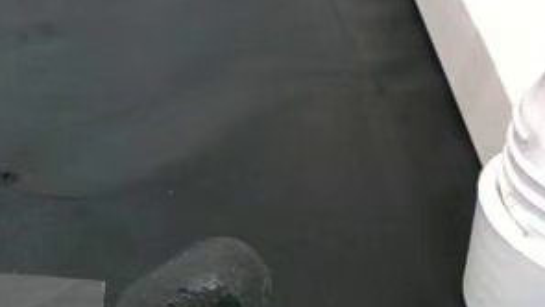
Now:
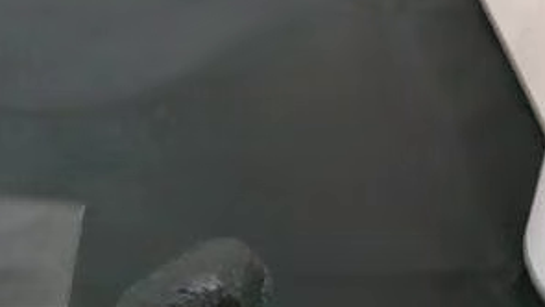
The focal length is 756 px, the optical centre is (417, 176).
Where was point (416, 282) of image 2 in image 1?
out of view
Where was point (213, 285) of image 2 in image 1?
on the gripper
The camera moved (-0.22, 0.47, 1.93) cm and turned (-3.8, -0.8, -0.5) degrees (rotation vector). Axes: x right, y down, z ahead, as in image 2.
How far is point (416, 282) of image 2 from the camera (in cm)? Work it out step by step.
In image 1: out of view, so can't triangulate
Depth by eye ≈ 19.2 cm
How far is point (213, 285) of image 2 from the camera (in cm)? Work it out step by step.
In image 1: it moves with the camera, so can't triangulate
Depth by eye ≈ 8.3 cm
